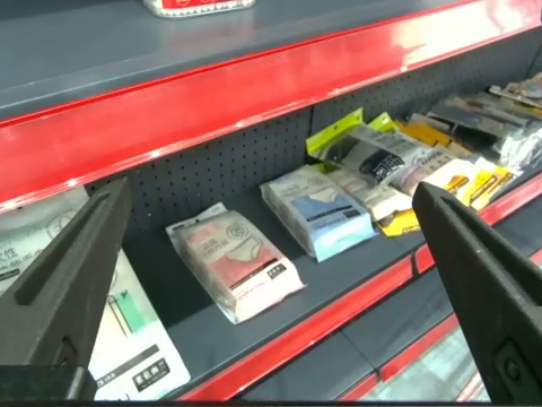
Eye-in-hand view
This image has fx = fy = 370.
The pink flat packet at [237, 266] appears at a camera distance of 57.8 centimeters.
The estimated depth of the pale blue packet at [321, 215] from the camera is 65.4 centimeters.
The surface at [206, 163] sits 67.8 centimeters from the camera.
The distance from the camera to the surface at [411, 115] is 92.9 centimeters.
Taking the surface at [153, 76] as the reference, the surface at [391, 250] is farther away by 45.5 centimeters.
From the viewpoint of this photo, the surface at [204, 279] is 58.4 centimeters away.
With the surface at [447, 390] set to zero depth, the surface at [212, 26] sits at -73.5 centimeters.
